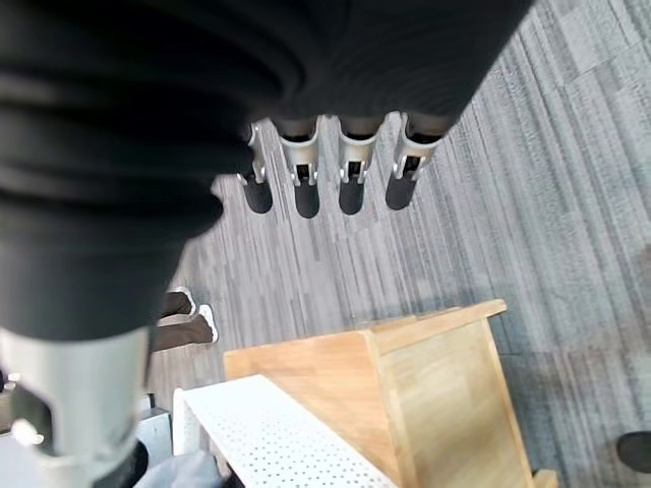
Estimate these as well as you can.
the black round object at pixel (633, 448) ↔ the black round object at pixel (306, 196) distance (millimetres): 683
